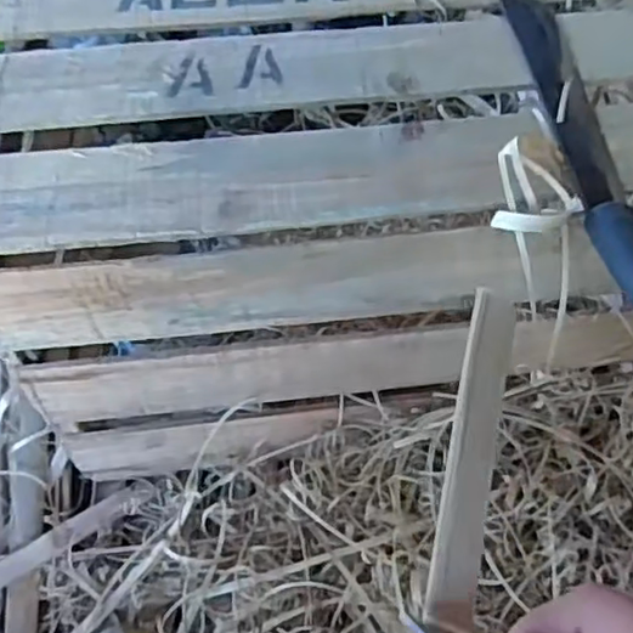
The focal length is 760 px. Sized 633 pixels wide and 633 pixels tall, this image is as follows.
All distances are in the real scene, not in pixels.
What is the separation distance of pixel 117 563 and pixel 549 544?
421mm

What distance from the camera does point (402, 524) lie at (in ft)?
2.196

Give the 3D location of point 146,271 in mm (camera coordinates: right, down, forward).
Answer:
(-121, -32, 546)

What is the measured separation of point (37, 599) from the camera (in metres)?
0.738

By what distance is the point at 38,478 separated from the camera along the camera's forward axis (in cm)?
81.6

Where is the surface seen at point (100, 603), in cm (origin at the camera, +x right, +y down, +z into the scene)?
(-20.6, 27.5, 72.7)

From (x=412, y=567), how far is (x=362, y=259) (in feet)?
0.853

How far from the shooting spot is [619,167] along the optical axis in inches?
21.36

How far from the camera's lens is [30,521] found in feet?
2.576

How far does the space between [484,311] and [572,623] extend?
100mm

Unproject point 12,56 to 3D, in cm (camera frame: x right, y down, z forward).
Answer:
(-24.6, -21.1, 63.3)

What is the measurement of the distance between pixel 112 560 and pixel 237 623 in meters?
0.154

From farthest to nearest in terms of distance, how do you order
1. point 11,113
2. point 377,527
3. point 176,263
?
point 377,527 → point 11,113 → point 176,263

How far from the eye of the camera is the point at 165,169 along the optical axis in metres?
0.560

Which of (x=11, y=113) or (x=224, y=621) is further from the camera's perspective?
(x=224, y=621)

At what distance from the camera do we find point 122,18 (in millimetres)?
673

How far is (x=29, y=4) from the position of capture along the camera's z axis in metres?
0.679

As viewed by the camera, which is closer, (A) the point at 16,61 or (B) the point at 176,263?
(B) the point at 176,263

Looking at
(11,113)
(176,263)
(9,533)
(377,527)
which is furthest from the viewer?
(9,533)

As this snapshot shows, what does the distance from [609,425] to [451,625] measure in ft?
1.712

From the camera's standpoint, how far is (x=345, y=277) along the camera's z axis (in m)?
0.574

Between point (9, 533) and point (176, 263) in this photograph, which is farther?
point (9, 533)

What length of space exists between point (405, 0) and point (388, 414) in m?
0.375
